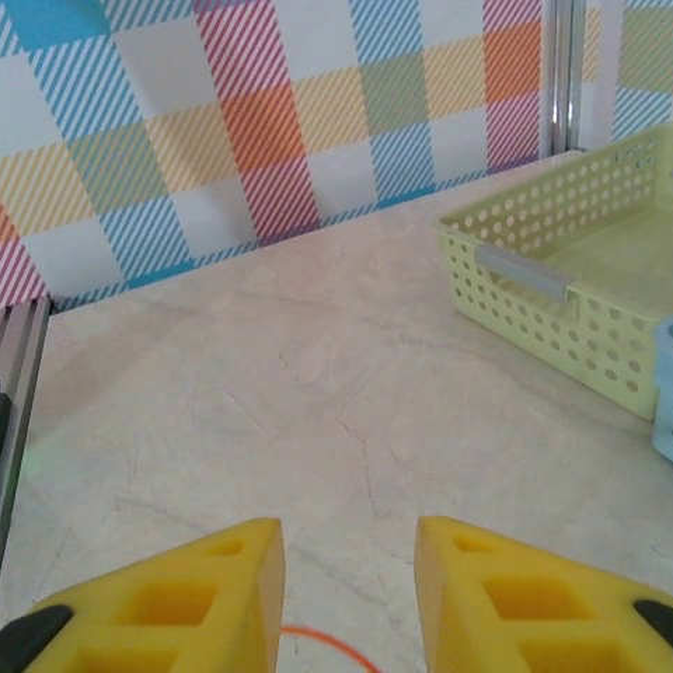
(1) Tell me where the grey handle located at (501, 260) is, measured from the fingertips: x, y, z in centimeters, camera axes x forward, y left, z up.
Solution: 27.2, -10.6, 8.7
